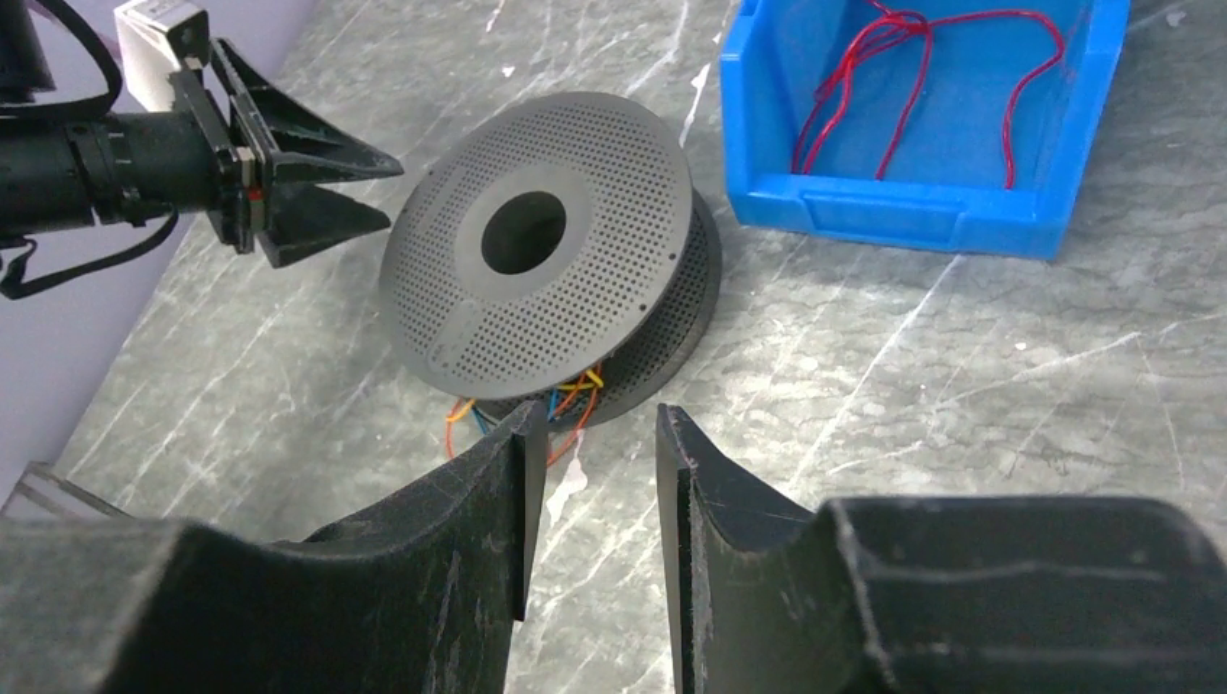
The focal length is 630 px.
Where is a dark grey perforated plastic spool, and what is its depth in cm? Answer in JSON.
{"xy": [504, 324], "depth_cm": 33.4}
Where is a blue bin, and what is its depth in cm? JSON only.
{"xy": [939, 206], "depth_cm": 28.1}
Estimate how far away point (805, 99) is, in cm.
37.2
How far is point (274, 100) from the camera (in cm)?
37.1
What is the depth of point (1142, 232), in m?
0.296
